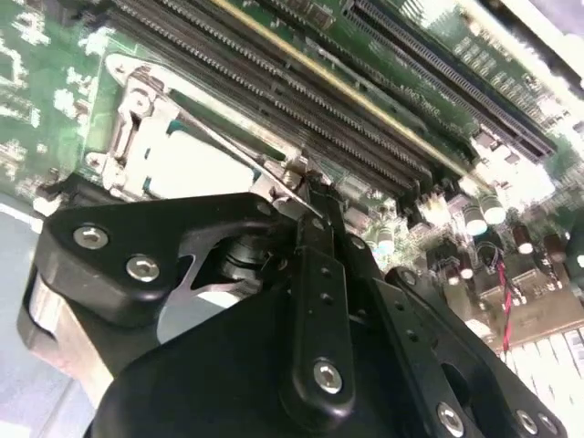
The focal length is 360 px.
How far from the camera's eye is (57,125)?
0.535 ft

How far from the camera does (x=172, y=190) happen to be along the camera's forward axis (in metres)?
0.169

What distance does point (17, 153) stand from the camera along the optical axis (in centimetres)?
18.0

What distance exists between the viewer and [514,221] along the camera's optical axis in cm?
16.2

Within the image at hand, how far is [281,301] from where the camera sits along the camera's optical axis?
8.4cm

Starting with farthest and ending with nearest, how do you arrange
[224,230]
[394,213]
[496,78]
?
[394,213] → [496,78] → [224,230]

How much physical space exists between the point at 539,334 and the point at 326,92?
14.5 centimetres

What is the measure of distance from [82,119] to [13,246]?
0.295 ft

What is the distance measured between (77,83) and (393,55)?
0.124m

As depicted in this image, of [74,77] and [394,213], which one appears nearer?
[74,77]

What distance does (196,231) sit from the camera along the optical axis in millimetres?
89

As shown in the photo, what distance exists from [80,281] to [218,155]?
0.309 feet

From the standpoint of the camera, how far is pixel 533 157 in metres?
0.128

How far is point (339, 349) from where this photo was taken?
6.9 cm

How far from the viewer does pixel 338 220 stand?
0.458ft

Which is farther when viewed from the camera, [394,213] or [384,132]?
[394,213]

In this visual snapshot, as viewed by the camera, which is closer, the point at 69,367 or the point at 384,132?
the point at 69,367

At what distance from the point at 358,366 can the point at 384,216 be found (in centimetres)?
10.7

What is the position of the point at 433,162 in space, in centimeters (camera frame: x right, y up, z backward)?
(5.7, 2.1, -14.2)

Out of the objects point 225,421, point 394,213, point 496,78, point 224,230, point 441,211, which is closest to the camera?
point 225,421

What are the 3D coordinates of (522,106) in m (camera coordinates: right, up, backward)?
(0.081, 0.039, -0.126)

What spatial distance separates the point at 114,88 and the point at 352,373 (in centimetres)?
14.0

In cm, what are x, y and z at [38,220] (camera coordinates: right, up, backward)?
(-13.3, -0.2, -19.0)
